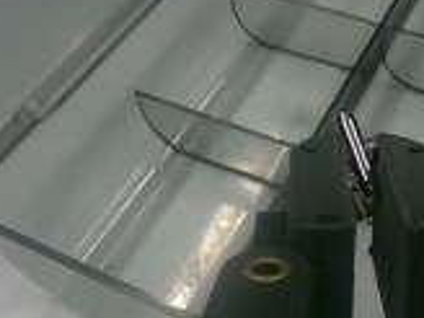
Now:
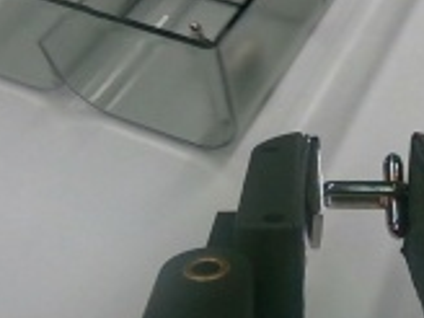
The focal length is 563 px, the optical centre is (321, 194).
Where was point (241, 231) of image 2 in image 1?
on the gripper
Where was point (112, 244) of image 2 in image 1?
out of view
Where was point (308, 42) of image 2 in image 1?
out of view
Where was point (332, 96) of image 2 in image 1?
out of view
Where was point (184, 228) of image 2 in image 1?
out of view
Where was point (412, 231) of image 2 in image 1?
on the gripper
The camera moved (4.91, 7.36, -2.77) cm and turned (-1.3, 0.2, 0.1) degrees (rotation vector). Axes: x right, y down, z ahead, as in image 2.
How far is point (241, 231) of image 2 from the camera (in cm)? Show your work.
Match in image 1: it moves with the camera, so can't triangulate
Depth ≈ 7.8 cm
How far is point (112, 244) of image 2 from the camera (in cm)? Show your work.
Match in image 1: out of view, so can't triangulate
Depth ≈ 15.1 cm
